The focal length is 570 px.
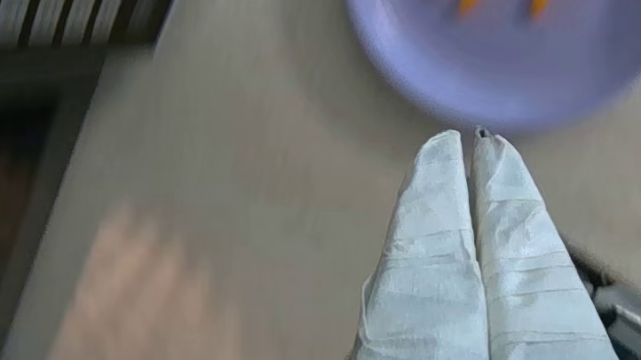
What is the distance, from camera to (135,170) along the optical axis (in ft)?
1.43

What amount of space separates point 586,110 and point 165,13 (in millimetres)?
261

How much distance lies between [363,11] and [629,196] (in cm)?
20.7

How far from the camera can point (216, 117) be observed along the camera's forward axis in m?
0.40

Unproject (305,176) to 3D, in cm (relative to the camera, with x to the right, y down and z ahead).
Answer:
(-0.8, -0.3, 39.8)

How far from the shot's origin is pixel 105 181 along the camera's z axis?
445mm

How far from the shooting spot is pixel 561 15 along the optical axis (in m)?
0.33

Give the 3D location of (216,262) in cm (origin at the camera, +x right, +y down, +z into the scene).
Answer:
(-7.5, 6.2, 44.0)

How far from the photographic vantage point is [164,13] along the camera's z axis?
1.197 ft

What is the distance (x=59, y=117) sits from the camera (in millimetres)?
406

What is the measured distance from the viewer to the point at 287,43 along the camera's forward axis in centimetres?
37.3

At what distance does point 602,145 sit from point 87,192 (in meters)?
0.37

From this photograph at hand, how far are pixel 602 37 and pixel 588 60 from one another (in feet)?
0.05

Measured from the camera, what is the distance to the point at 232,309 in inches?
17.68

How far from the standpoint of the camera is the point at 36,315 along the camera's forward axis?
50.3 centimetres

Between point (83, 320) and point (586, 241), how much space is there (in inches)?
15.57

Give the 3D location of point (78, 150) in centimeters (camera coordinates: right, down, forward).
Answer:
(-17.2, -2.1, 44.3)

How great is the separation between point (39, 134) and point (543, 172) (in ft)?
1.07
